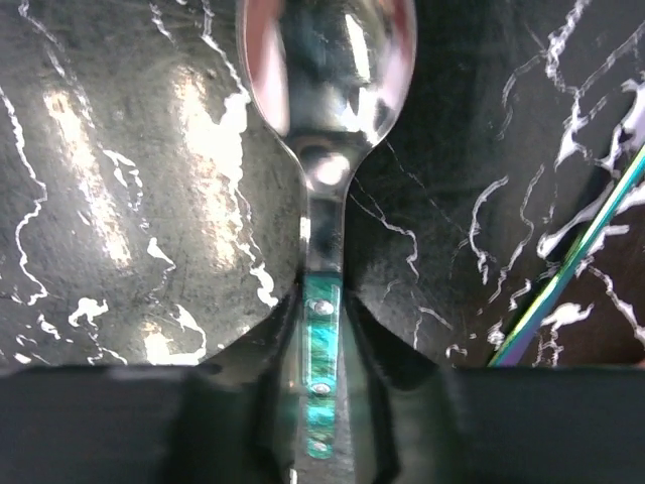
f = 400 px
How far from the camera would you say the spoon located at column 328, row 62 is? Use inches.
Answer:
4 in
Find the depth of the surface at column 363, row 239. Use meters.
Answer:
0.14 m
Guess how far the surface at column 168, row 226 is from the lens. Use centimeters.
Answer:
14 cm
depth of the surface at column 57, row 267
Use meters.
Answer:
0.15 m
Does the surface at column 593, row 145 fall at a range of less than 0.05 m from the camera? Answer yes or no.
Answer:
No
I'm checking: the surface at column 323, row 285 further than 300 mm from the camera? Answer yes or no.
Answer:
No
